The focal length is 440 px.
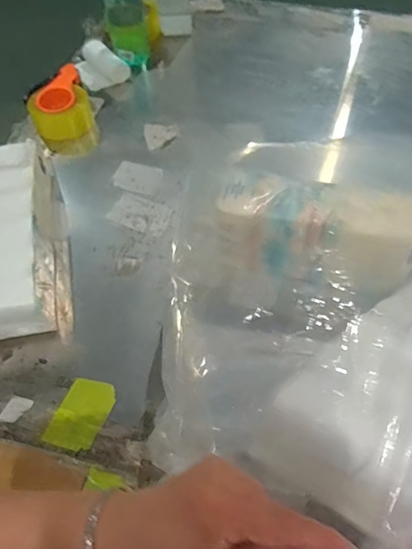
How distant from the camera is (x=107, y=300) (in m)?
0.750

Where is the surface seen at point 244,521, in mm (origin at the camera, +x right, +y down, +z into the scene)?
(20, 128, 211)

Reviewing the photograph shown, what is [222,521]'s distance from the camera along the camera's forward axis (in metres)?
0.211

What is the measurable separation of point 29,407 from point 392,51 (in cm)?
116.0

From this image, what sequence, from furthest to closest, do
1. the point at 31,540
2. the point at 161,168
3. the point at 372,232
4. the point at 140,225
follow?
1. the point at 161,168
2. the point at 140,225
3. the point at 372,232
4. the point at 31,540

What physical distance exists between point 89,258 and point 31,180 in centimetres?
16.3

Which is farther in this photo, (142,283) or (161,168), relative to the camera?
(161,168)

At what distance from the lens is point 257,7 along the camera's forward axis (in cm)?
135.8

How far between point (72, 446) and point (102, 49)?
100.1 cm

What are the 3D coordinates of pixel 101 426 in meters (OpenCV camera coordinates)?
(-0.148, 0.218, 0.603)

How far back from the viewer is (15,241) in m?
0.711

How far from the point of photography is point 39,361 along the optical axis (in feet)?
2.236

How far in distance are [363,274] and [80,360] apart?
17.90 inches

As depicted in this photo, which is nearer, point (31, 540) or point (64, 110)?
point (31, 540)

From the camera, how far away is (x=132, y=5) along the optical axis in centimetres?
109.3

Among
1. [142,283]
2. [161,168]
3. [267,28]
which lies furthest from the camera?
[267,28]

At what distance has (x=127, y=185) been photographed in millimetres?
924

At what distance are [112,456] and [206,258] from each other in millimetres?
362

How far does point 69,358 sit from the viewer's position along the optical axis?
68.6 cm

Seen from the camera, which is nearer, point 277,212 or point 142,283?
point 277,212

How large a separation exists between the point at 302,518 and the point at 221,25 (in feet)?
4.404

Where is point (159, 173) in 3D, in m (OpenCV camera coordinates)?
(-0.094, -0.199, 0.932)

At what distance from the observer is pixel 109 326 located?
71.9 centimetres
